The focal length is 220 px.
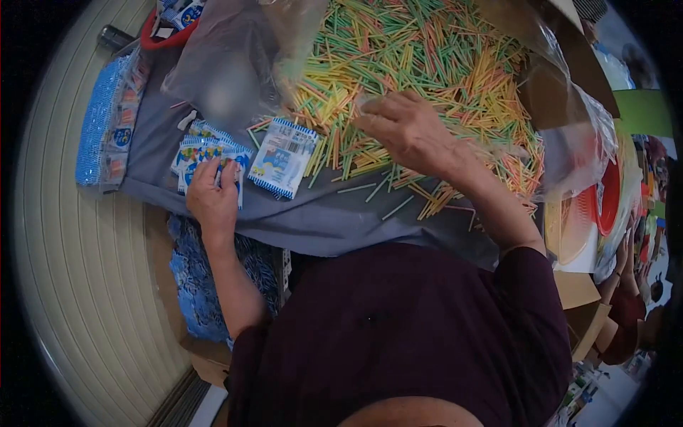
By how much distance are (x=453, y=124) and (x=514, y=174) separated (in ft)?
0.535

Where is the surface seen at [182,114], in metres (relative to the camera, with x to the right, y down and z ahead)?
(-0.338, -0.206, 0.311)

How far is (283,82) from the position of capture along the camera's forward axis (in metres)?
0.268

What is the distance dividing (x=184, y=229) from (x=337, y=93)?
0.648 metres

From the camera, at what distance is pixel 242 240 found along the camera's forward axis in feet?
1.696

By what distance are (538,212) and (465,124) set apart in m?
0.266

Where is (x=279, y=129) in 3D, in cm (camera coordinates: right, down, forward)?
(-10.8, -13.2, 30.7)

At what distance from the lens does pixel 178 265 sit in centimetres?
58.0

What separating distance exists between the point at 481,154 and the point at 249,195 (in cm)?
40.0

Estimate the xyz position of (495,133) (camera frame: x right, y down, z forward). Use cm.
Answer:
(26.6, -15.0, 31.5)

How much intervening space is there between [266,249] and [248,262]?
2.89 inches

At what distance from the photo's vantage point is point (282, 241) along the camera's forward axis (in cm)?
36.0

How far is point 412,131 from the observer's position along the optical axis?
0.209 metres

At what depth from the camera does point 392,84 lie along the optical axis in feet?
0.969

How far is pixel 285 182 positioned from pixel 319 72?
0.177m

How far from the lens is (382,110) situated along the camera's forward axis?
22.4 cm

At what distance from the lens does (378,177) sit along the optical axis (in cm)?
33.6

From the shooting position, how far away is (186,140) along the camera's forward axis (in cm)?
28.2
